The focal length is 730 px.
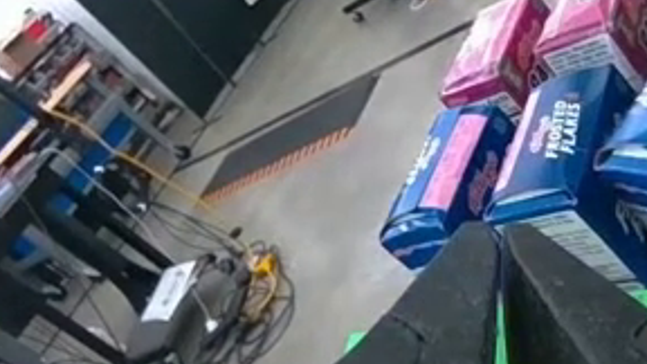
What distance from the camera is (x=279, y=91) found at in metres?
4.838

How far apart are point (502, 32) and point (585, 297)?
1.006 ft

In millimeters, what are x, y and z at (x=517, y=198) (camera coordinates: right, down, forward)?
(69, 6, 254)

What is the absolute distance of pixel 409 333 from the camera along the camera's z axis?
71 mm

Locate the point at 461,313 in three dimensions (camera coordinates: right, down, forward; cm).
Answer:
(1.4, 1.3, 7.5)

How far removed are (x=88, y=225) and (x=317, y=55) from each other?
1.814 meters

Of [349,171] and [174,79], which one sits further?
[174,79]

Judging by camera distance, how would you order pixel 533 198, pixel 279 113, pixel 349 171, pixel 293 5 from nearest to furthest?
1. pixel 533 198
2. pixel 349 171
3. pixel 279 113
4. pixel 293 5

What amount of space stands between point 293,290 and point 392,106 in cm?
99.7

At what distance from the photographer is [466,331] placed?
7.1cm

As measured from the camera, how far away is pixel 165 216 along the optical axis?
155.77 inches

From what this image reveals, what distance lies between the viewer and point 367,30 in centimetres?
438.0

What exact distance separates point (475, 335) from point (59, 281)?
4.486 metres

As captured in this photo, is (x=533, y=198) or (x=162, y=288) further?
(x=162, y=288)

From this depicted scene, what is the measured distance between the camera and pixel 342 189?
3161 millimetres

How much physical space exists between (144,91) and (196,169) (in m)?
0.921

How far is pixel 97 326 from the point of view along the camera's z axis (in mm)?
3921

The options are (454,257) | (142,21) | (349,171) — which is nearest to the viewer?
(454,257)

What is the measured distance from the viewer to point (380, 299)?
7.872ft

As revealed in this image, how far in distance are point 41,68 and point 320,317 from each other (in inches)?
131.59

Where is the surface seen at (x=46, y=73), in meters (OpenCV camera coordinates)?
(-1.818, -0.735, 5.099)

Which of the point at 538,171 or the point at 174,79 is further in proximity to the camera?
the point at 174,79

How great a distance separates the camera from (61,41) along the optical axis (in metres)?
5.154
